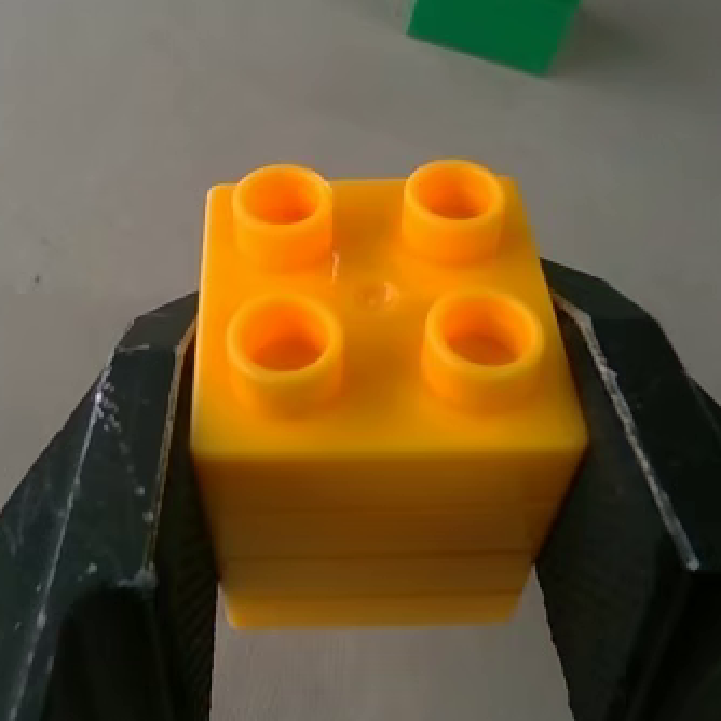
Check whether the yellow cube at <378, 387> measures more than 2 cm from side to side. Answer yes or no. yes
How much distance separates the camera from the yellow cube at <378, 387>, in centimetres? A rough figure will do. Around 7 cm.
